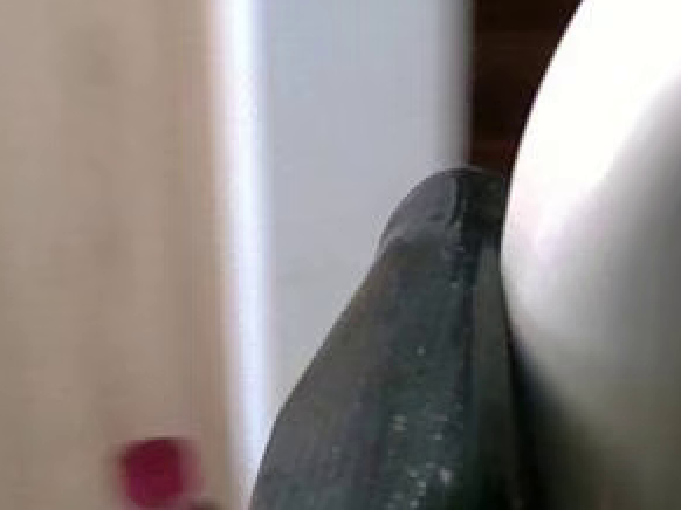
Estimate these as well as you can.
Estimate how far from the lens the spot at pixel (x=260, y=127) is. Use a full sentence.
The z-distance from the camera to the spot at pixel (x=260, y=127) is 0.713 m.
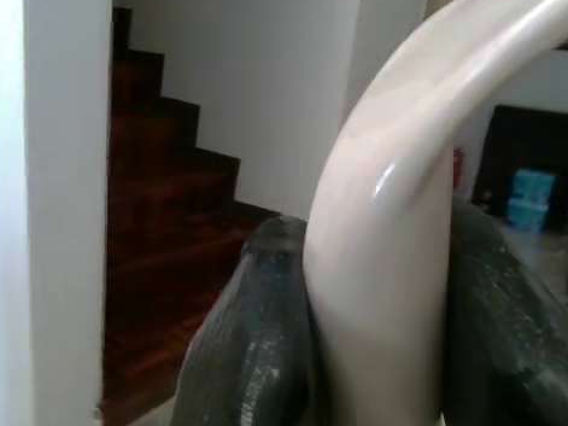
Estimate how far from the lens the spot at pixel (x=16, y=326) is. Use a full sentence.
The z-distance from the camera to the spot at pixel (x=16, y=326) is 0.863 m.
